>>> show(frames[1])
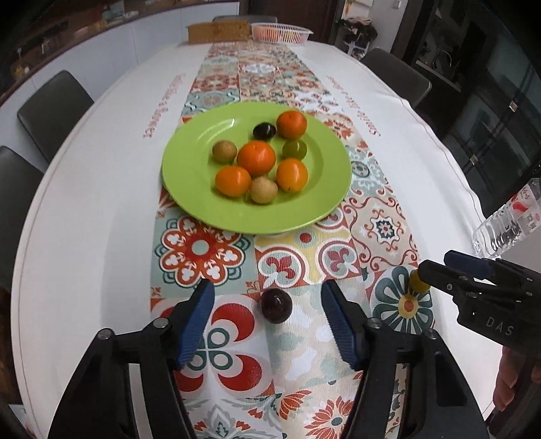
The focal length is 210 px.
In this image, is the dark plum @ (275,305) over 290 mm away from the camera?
No.
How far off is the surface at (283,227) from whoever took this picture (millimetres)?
~178 mm.
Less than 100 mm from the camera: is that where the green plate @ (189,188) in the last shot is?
No.
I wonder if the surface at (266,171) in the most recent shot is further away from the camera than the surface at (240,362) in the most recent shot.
Yes.
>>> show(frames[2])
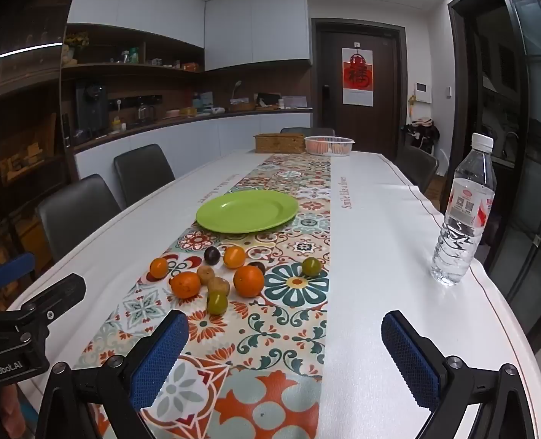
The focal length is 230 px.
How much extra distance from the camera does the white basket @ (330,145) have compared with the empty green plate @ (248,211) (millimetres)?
~560 mm.
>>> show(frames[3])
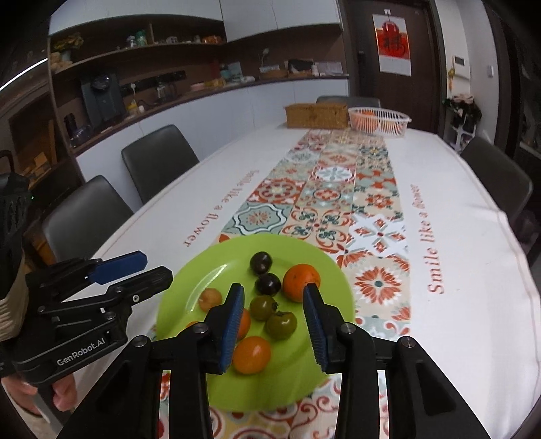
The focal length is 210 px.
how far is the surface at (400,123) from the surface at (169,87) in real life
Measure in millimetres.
~1536 mm.
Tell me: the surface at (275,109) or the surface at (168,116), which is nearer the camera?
The surface at (168,116).
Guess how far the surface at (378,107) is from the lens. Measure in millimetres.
~828 mm.
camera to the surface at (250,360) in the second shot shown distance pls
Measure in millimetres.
~204 mm.
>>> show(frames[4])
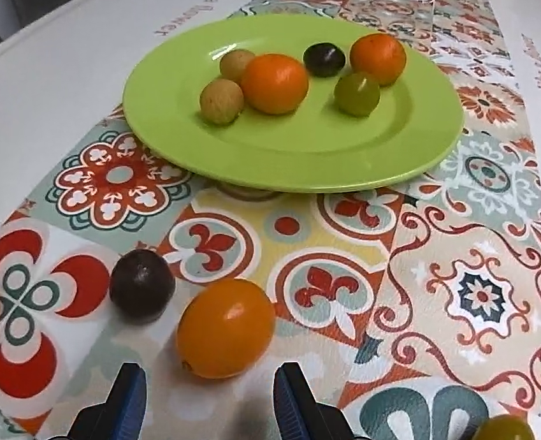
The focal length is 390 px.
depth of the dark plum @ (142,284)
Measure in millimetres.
~142 mm.
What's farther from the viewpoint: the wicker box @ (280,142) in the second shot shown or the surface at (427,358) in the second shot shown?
The wicker box @ (280,142) in the second shot shown.
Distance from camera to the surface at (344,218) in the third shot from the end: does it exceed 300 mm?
Yes.
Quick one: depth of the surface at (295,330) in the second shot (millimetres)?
~237 mm.
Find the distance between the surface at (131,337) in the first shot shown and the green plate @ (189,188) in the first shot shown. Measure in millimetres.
~157 mm.
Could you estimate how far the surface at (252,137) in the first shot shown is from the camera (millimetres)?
~251 mm.
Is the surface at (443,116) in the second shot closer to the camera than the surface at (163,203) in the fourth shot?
No.
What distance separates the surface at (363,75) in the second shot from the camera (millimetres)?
~2030 mm.
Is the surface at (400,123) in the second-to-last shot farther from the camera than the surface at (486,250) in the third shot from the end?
No.
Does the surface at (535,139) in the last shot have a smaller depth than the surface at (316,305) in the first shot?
No.
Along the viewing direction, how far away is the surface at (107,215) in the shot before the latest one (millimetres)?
~623 mm.
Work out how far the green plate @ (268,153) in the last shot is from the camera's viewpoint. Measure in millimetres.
~203 mm.
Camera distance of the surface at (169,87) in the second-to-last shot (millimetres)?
~1144 mm.
